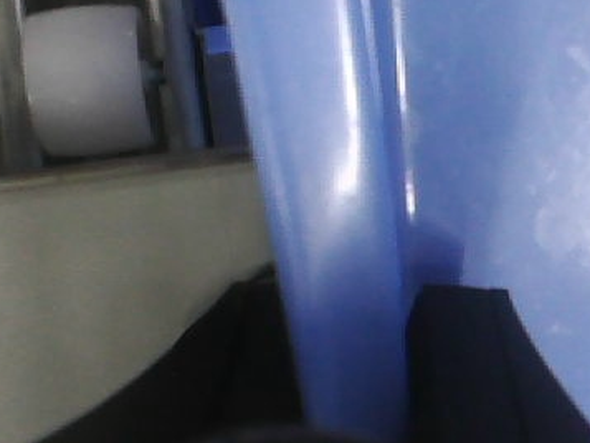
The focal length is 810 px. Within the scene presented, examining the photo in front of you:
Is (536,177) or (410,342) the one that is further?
(536,177)

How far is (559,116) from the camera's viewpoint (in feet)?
0.41

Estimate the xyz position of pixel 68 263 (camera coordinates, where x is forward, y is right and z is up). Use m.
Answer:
(0.160, -0.043, -0.008)

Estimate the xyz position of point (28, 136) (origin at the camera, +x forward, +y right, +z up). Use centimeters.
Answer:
(18.7, -5.9, 1.9)

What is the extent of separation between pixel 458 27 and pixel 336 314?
0.05m

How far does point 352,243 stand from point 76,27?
0.12 metres

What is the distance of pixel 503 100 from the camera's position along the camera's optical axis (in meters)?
0.12

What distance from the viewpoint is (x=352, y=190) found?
9.6cm

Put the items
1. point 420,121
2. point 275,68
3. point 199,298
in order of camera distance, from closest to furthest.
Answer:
1. point 275,68
2. point 420,121
3. point 199,298

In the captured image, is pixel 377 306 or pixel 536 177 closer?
pixel 377 306

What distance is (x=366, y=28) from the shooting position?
0.11 meters

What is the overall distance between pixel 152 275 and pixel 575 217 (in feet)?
0.26

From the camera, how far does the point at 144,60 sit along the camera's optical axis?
0.617 feet

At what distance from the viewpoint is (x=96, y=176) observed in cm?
15.7

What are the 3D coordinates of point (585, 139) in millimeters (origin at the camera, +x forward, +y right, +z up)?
(126, 46, 13)

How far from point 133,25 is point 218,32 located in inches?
1.13

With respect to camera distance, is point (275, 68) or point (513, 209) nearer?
point (275, 68)

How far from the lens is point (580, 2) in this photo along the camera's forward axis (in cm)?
12.0

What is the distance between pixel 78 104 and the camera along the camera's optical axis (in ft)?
0.60

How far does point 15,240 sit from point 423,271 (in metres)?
0.08

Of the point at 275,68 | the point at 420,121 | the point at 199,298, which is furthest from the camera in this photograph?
the point at 199,298

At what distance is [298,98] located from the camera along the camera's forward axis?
0.09m
